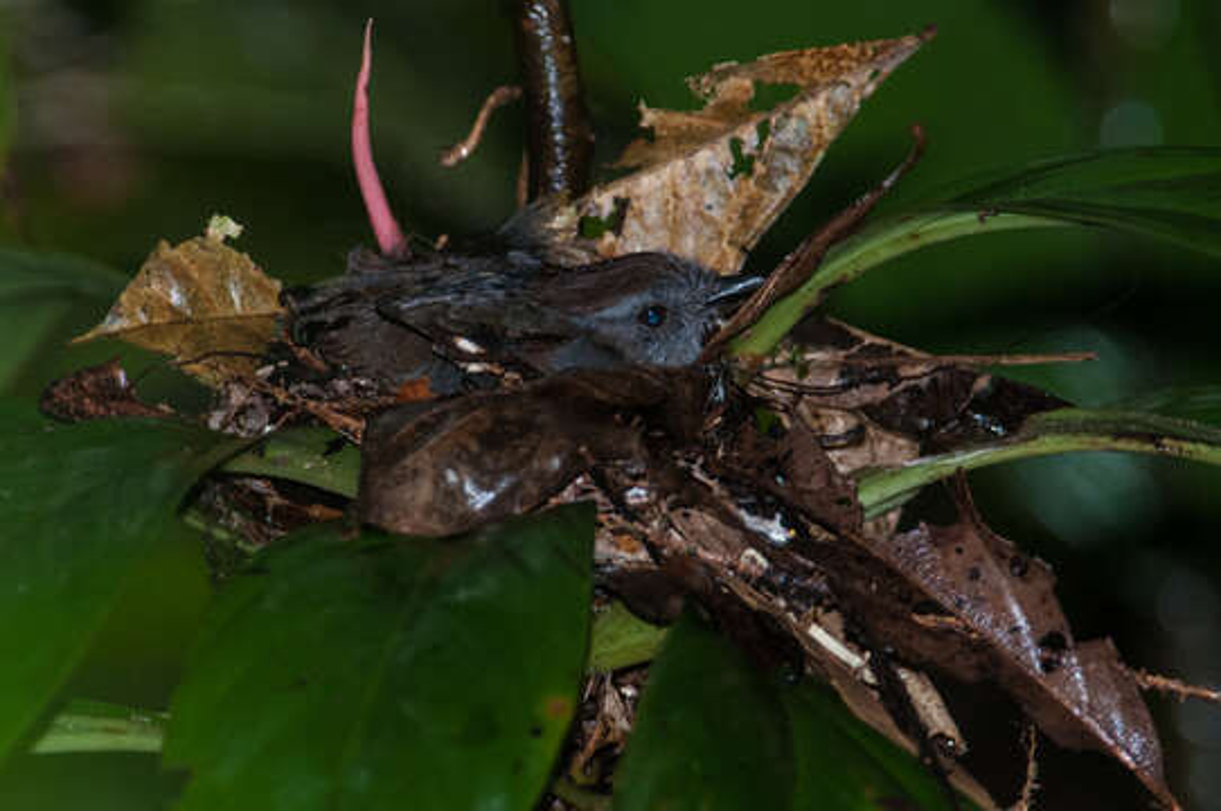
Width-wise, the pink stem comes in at 4 mm.
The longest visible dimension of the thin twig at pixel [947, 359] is 58 mm.
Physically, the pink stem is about 48 mm in length.
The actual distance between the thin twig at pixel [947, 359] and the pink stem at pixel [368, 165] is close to 121 mm.
